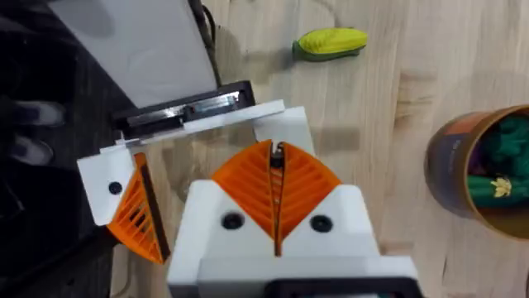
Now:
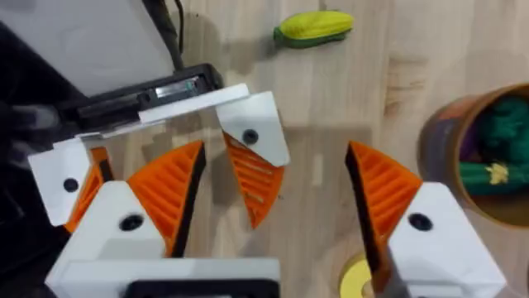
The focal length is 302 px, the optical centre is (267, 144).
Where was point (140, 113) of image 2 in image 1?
[185, 124]
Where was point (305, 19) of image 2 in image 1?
[322, 35]
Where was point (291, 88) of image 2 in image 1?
[306, 99]
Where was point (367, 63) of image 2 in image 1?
[379, 78]
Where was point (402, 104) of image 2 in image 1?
[411, 118]
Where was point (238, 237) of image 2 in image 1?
hidden
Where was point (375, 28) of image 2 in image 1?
[388, 45]
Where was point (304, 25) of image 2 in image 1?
[322, 40]
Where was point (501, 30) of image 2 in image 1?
[505, 51]
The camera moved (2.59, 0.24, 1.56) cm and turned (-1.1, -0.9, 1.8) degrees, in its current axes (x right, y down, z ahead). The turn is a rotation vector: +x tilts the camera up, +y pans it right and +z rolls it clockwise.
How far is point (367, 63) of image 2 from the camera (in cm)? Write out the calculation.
Same point in image 1: (379, 78)
Lens distortion: small
Corrected for the turn = (379, 78) rotated by (1.1, 0.9, -1.8) degrees = (383, 68)
Parallax in x = 383 - 367 = 16 px
Pixels from centre = 383 - 267 = 116 px
Depth = (focal length * move right - pixels from centre * move ahead) / parallax = (302 * 2.59 - 116 * 1.56) / 16 = (782.18 - 180.96) / 16 = 601.22 / 16 = 37.6 cm
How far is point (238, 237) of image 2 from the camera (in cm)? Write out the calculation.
Same point in image 1: hidden, so can't triangulate
Depth: about 39.4 cm
